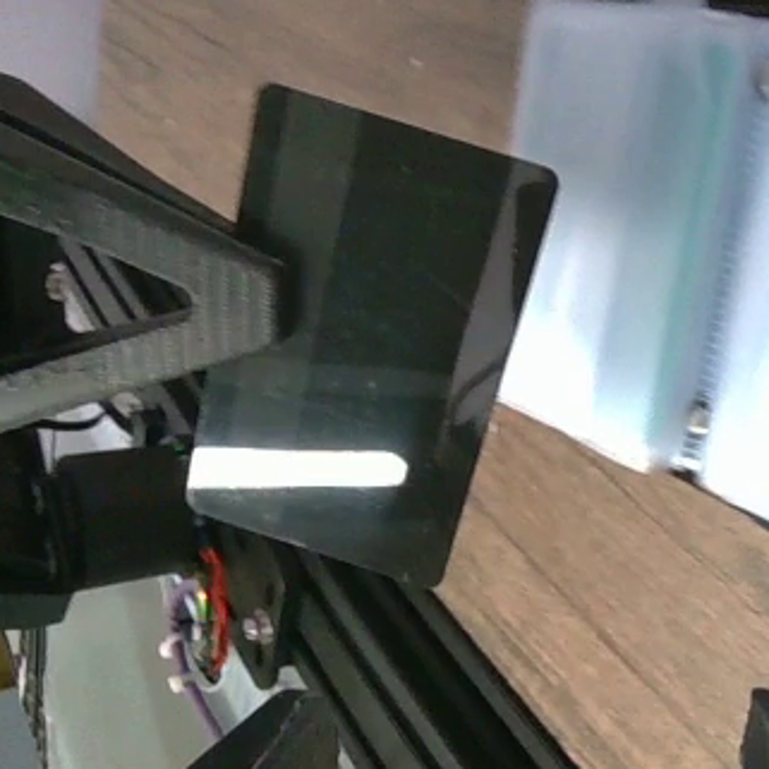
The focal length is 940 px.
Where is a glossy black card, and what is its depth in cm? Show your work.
Location: (341, 439)
Opposite edges: (292, 541), (413, 127)
Apparent size = sqrt((413 - 292)**2 + (541 - 127)**2) = 431 px
Actual size ~ 8.2 cm
Distance = focal length * actual size / apparent size = 940 * 8.2 / 431 = 17.9 cm
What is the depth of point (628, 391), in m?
0.207
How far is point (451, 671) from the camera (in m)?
0.318
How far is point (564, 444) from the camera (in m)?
0.252
